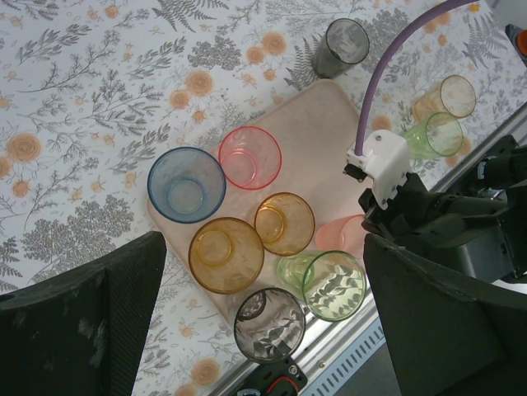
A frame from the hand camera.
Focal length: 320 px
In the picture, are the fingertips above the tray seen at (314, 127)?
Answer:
no
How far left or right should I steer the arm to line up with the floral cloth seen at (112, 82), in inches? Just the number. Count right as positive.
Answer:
-9
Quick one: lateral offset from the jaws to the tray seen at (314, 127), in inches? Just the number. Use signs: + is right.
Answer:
+3
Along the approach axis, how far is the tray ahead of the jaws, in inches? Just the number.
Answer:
14
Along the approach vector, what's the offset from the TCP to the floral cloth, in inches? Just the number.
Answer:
14
